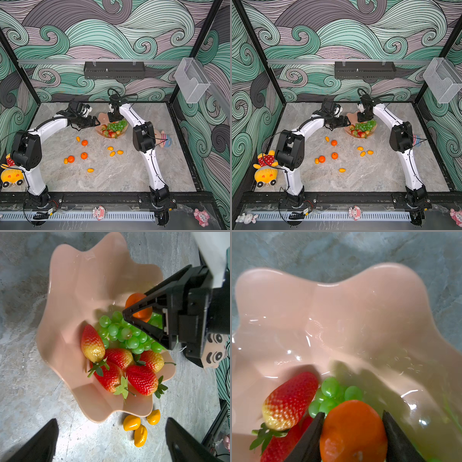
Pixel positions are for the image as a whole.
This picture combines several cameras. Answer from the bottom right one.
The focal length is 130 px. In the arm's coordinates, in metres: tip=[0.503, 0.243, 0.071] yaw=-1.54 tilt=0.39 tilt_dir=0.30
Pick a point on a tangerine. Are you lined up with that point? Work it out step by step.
Tangerine: at (353, 431)
Going straight down, the gripper lands at: (351, 419)
Gap right in the picture ≈ 0.003 m
Gap up in the picture ≈ 0.011 m, ignoring height (the point only appears below the landing spot because of the viewpoint)
Picture right, in the arm's axes = (cos(yaw), sin(yaw)) = (cos(-1.54), sin(-1.54)) = (0.031, -1.000)
Picture up, in the arm's axes = (-sin(yaw), cos(yaw)) = (1.000, 0.031)
Move = gap right × picture right + gap up × picture up = 0.003 × (0.031, -1.000) + 0.011 × (1.000, 0.031) = (0.011, -0.003) m
Goal = tip + move = (0.503, 0.243) + (0.011, -0.003) = (0.514, 0.240) m
Distance to move = √(0.011² + (-0.003)²) = 0.011 m
Lined up (within 0.02 m)? 0.011 < 0.02, so yes
